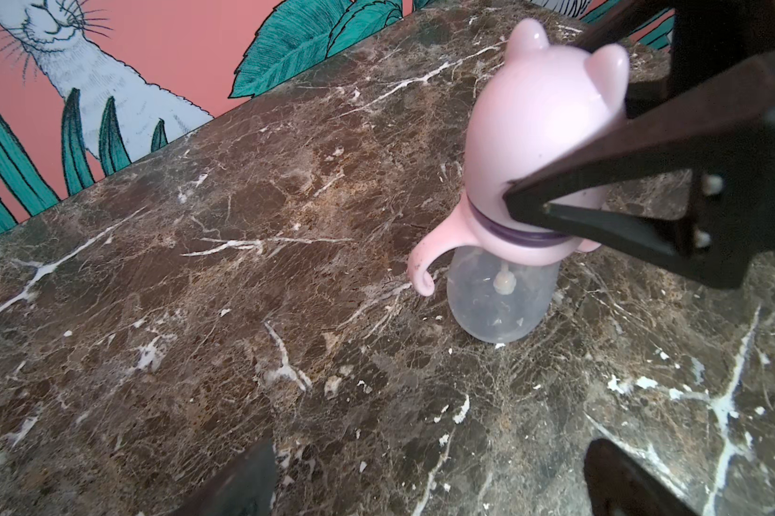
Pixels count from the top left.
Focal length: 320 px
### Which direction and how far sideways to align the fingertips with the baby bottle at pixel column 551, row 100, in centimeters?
Right by 4.3 cm.

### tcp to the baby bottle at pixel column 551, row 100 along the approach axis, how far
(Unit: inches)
2.4 in.

